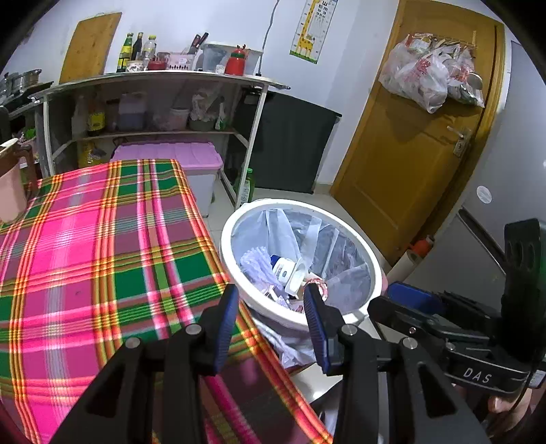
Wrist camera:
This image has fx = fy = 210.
Tell me the distance from the camera to point (154, 353). Tell me briefly.
Depth: 2.5 inches.
Compute the depth difference, point (391, 107) minus point (425, 279). Tell me briefly.
by 17.4 inches
If I'm looking through this camera, how far away is point (381, 147)? Tell me briefly.
About 46.7 inches.
What's the depth of point (164, 230) in this frame? Tell me briefly.
Approximately 10.0 inches.
Range to point (291, 159)? Tell me briefly.
54.3 inches or so.
From where this photo was taken, how far away is point (184, 257)? Tell me briefly.
Depth: 9.0 inches.
Give me the direct distance from point (381, 147) to point (391, 107). Tell me briefly.
About 12.1 inches, straight-line.
